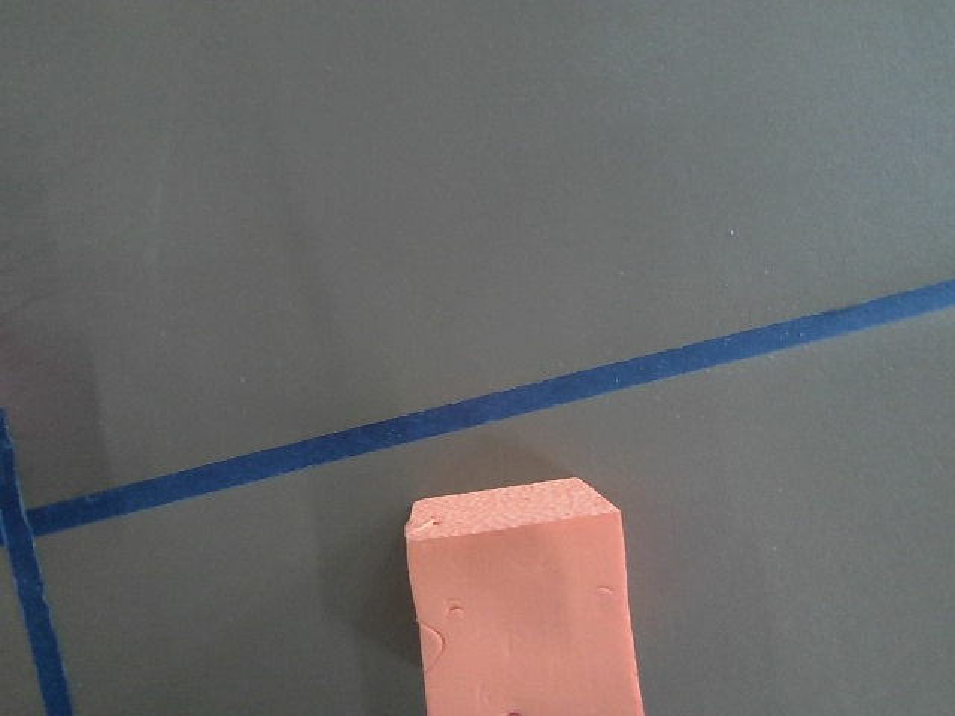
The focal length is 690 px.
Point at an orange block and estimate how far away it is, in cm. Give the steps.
Pixel: (518, 567)
Edge pixels: (417, 617), (627, 594)
Size in pixels = sqrt((627 - 417)^2 + (617 - 594)^2) = 211 px
Actual size: about 5.6 cm
Distance from the camera = focal length * actual size / size in pixels = 690 * 5.6 / 211 = 18.3 cm
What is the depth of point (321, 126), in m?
0.24
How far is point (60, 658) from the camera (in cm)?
23.4
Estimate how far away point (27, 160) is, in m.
0.24
